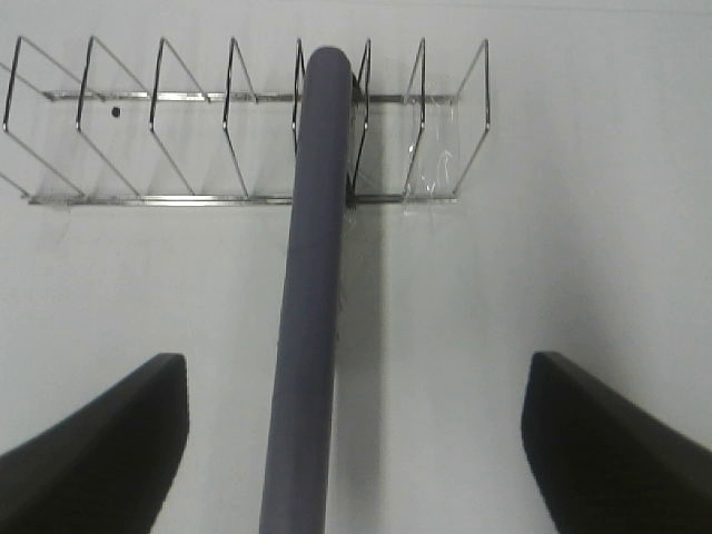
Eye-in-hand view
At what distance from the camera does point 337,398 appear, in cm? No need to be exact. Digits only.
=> 36
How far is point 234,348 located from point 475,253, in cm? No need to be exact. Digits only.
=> 17
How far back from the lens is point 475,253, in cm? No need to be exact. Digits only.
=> 38
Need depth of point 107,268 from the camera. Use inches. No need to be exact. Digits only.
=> 15
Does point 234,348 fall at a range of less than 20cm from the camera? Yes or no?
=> no
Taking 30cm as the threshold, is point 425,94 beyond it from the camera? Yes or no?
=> yes
